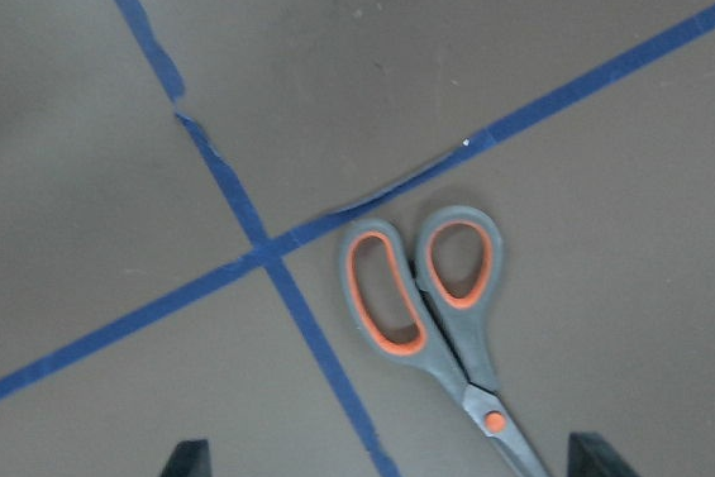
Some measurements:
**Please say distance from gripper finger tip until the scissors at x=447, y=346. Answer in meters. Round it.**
0.13 meters.

